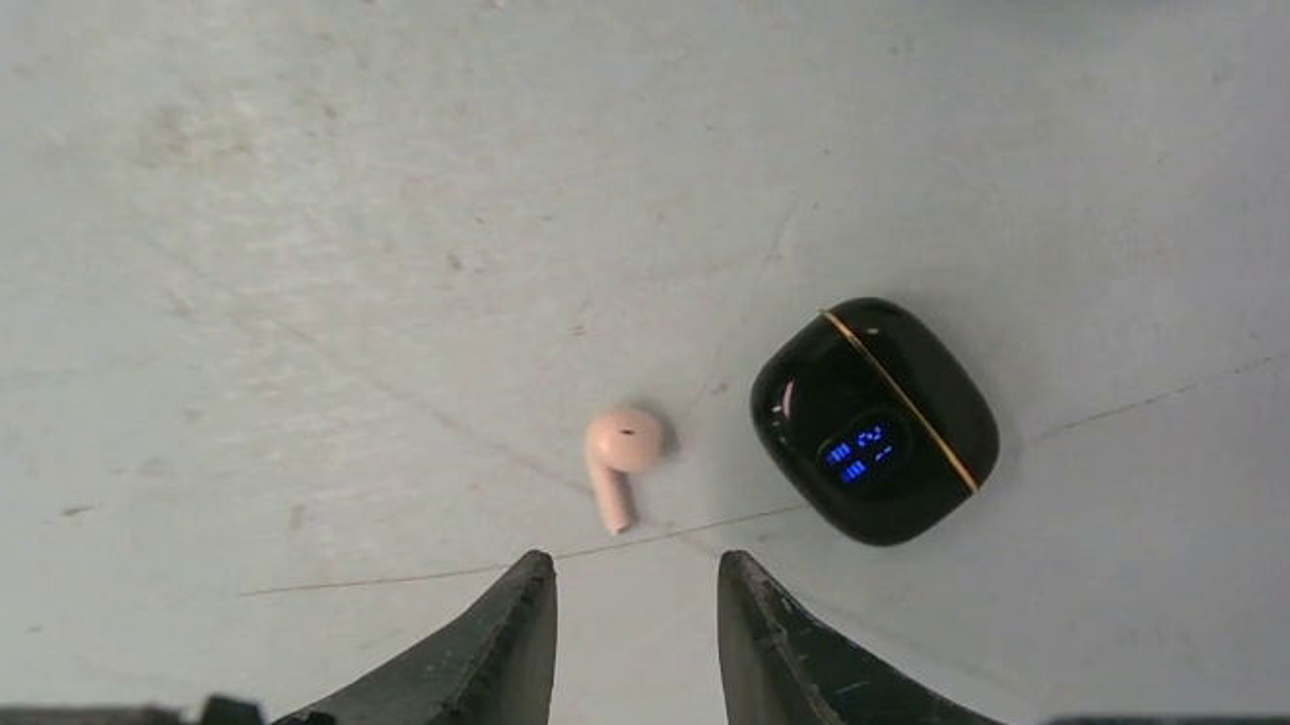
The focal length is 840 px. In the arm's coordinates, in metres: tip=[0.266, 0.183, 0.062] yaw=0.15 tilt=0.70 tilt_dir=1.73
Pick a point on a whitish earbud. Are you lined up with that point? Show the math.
Whitish earbud: at (626, 432)
Going straight down, the gripper lands at: (639, 495)
Offset right in the picture ≈ -0.003 m
Offset up in the picture ≈ 0.017 m
Picture right, in the arm's axes = (cos(yaw), sin(yaw)) = (cos(0.15), sin(0.15)) = (0.989, 0.149)
Picture up, in the arm's axes = (-sin(yaw), cos(yaw)) = (-0.149, 0.989)
Move = offset right × picture right + offset up × picture up = -0.003 × (0.989, 0.149) + 0.017 × (-0.149, 0.989) = (-0.005, 0.016) m
Target = tip + move = (0.266, 0.183) + (-0.005, 0.016) = (0.261, 0.199) m
Distance to move = √((-0.005)² + 0.016²) = 0.017 m
Lined up (within 0.02 m)? 0.017 < 0.02, so yes
